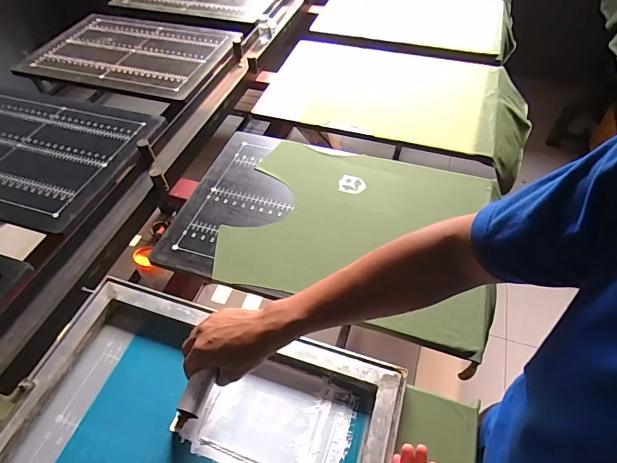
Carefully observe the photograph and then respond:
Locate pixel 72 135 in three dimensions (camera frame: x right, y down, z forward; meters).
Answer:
(-0.608, -0.248, 0.999)

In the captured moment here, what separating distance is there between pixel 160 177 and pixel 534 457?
75.9 centimetres

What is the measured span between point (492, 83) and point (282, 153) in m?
0.662

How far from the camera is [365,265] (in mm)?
439

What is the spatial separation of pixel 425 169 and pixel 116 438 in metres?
0.748

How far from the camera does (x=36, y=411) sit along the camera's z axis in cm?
55.4

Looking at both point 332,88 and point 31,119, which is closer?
point 31,119

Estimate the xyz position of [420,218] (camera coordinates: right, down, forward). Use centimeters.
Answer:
(22.7, -2.6, 78.9)

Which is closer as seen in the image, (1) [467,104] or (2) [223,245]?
(2) [223,245]

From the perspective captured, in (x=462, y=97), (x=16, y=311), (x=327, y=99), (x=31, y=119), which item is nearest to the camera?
(x=16, y=311)

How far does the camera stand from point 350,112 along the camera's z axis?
1.582 m

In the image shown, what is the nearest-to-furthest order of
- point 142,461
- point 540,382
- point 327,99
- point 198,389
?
1. point 540,382
2. point 198,389
3. point 142,461
4. point 327,99

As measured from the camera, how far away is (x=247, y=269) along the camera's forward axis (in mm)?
715

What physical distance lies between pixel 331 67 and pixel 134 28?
71.9 cm

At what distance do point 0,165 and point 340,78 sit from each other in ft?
3.545

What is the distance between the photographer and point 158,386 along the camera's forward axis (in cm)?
57.9

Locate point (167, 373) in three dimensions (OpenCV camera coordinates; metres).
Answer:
(-0.215, 0.216, 0.589)

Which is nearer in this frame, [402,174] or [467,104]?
[402,174]

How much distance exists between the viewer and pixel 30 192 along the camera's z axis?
2.828ft

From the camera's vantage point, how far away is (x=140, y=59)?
1.248 metres

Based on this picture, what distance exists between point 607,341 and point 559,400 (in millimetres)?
68

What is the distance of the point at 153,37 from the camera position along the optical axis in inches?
53.31

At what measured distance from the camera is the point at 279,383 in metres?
0.577
